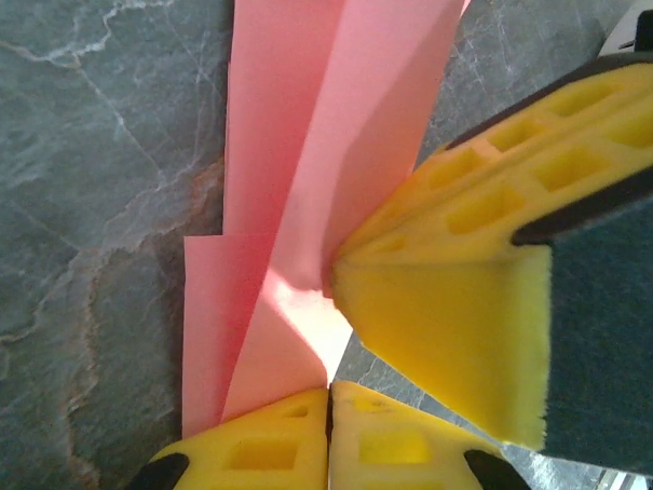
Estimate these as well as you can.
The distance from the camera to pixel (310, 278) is 0.08 m.
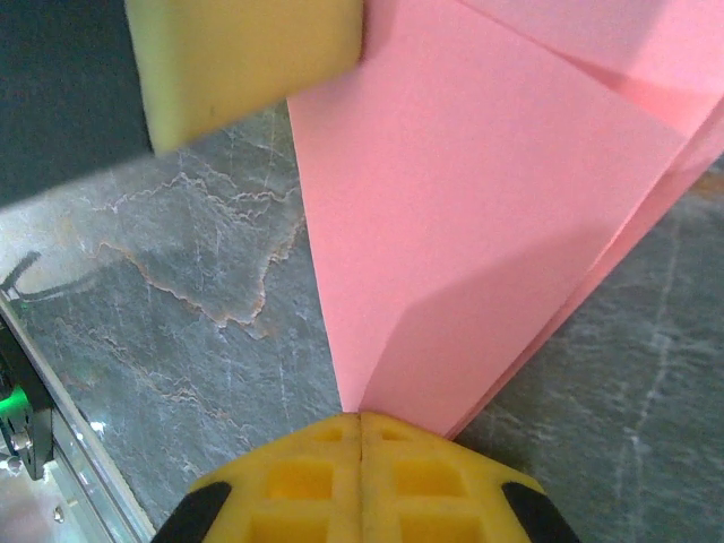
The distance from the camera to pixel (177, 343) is 0.14 m.
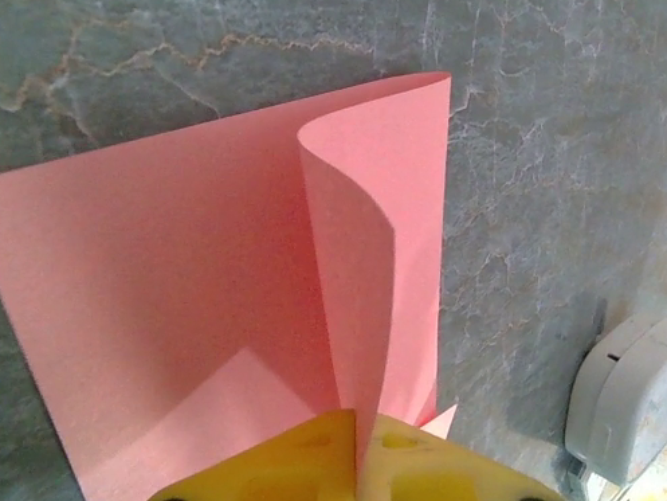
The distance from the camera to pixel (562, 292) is 0.24 m.
